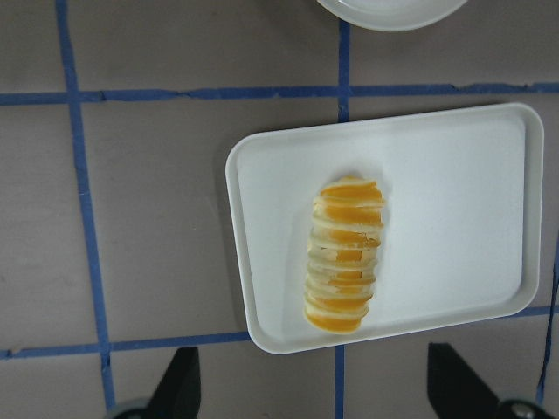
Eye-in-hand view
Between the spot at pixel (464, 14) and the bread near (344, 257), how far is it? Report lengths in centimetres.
About 25 cm, straight-line.
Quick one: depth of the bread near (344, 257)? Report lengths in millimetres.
Estimated at 362 mm.
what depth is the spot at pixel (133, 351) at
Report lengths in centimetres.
Around 40 cm.
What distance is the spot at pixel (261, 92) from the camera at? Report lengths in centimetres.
36 cm, roughly.
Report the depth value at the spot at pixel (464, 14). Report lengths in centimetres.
The spot at pixel (464, 14) sits about 36 cm away.
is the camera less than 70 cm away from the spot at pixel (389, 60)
yes
